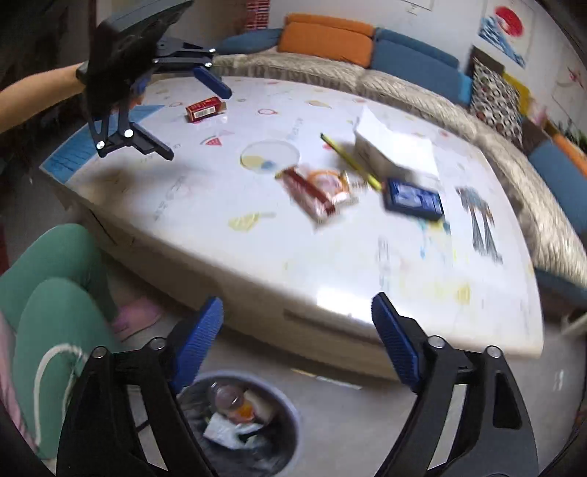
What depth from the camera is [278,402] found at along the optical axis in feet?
1.007

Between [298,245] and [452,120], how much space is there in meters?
1.247

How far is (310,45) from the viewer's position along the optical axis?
4.174ft

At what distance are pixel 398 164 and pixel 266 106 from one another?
341 mm

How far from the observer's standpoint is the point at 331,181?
291 millimetres

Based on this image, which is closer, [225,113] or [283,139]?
[283,139]

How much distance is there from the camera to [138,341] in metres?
0.498

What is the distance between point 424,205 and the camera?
27.0cm

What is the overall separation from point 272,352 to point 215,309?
1.687ft

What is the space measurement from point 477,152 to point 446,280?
1.915 feet

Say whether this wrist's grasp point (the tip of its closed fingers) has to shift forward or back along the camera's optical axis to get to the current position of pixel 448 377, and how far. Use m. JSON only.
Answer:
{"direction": "back", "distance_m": 0.080}

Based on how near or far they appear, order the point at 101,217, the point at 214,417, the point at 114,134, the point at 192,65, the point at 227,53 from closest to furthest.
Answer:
1. the point at 114,134
2. the point at 192,65
3. the point at 101,217
4. the point at 214,417
5. the point at 227,53

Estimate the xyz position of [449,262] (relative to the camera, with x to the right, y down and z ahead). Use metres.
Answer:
(0.199, 0.031, 0.241)

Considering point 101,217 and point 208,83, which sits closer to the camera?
point 208,83

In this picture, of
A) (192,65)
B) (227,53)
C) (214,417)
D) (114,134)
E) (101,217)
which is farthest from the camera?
(227,53)

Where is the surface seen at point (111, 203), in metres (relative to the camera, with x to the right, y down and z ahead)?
(-0.273, -0.053, 0.250)

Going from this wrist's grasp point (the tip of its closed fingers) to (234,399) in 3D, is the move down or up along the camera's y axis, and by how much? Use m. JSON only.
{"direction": "down", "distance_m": 0.278}

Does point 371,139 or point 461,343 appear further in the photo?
point 371,139

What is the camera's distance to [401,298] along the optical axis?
0.208m

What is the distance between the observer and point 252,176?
0.972ft

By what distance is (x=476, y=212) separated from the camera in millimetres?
312

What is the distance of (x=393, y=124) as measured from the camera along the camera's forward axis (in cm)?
47.8

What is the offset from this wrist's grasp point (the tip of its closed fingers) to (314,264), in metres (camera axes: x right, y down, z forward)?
(0.018, -0.011, 0.095)

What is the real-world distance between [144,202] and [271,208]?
0.178 meters

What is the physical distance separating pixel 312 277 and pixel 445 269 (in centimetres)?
17.2

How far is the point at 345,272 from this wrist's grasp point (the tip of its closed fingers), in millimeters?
105

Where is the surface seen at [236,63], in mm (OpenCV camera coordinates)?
(-373, -1114, 1082)
